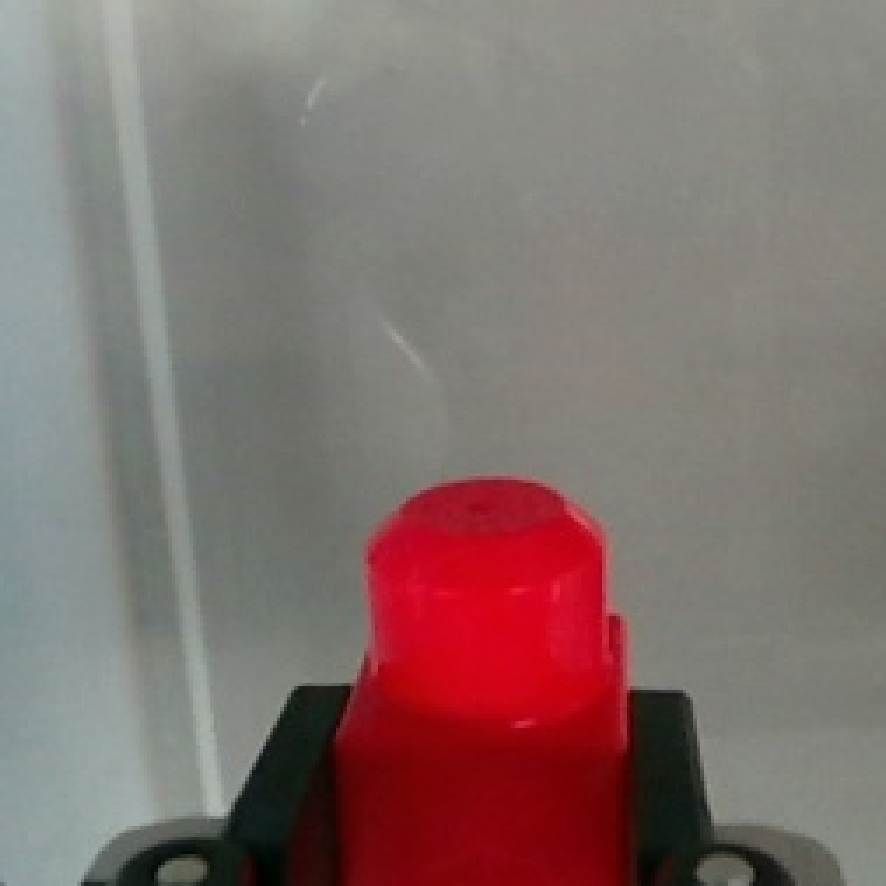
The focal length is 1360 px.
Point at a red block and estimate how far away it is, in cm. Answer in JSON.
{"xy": [481, 768], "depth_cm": 13.8}
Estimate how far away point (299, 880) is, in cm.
13.1
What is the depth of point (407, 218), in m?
0.262
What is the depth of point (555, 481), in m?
0.273
